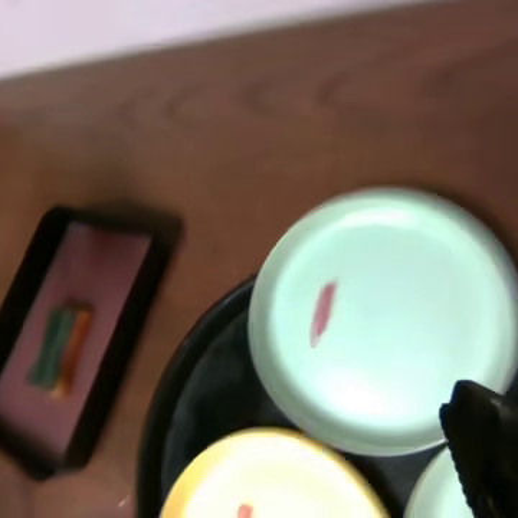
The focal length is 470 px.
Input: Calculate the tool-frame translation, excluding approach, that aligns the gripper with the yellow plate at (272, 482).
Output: right: 5.2 cm, then down: 23.1 cm
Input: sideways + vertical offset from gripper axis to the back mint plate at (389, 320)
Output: right: 13.5 cm, then down: 11.2 cm
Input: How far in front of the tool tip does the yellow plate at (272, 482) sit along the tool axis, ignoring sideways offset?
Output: 17.9 cm
